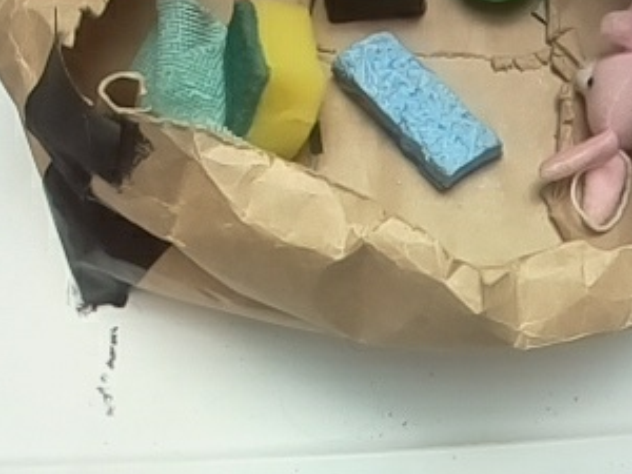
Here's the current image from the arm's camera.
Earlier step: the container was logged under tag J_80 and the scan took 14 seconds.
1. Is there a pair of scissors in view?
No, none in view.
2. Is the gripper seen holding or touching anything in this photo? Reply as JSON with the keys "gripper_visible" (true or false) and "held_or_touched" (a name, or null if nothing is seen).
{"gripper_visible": false, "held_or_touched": null}
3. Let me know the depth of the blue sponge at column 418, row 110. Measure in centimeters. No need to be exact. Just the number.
29
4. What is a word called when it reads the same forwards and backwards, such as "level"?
It is called a palindrome.
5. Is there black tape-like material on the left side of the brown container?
Yes, there is.
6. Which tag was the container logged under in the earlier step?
J_80
